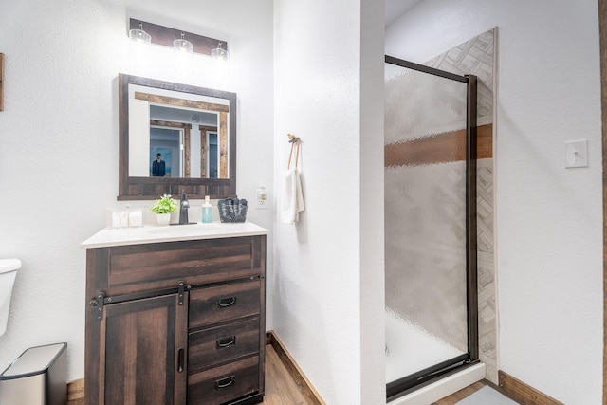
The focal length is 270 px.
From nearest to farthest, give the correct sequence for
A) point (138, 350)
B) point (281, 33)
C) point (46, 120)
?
point (138, 350) < point (46, 120) < point (281, 33)

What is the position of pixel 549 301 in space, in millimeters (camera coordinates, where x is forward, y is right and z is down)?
(1322, 1209, 484)

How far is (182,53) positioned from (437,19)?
174 cm

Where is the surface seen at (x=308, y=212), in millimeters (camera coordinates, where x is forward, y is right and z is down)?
(1502, 29, 58)

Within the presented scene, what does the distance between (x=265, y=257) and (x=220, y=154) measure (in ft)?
2.67

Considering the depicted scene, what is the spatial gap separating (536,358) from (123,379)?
6.41 feet

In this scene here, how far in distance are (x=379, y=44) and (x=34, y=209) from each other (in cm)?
187

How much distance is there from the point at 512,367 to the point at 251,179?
1.89 metres

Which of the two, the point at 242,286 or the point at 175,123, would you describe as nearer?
the point at 242,286

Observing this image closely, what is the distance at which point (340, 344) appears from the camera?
46.9 inches

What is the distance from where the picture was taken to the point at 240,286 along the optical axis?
136 centimetres

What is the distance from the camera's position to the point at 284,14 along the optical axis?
180cm

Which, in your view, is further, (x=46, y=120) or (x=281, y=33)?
(x=281, y=33)

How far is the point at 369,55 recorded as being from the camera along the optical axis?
41.9 inches

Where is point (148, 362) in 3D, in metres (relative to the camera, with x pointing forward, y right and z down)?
(1.18, -0.68, 0.70)

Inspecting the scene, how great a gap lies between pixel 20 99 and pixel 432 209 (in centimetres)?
227

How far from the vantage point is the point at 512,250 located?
4.83 ft

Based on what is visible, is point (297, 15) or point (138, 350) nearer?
point (138, 350)

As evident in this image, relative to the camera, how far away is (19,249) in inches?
54.5

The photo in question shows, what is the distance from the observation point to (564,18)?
1247mm

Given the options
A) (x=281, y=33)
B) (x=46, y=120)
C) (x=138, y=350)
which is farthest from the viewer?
(x=281, y=33)

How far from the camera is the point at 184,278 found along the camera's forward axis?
1.25 metres

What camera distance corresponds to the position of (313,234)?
4.77 ft
